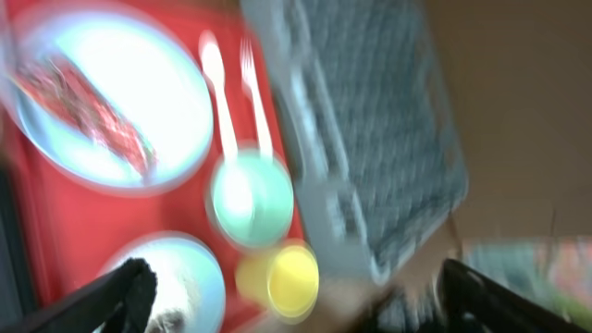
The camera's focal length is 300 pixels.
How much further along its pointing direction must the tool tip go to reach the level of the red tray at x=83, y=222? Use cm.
Around 15.4 centimeters.
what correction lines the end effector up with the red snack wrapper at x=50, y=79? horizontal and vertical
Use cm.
Left 21.9 centimeters; up 2.7 centimeters.
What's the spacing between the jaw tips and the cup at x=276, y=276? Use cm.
Around 27.3 centimeters.
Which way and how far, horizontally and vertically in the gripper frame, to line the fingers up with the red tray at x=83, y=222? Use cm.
Left 19.8 centimeters; down 9.5 centimeters.
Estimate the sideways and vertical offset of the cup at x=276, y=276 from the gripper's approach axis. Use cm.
Left 2.4 centimeters; down 19.6 centimeters.
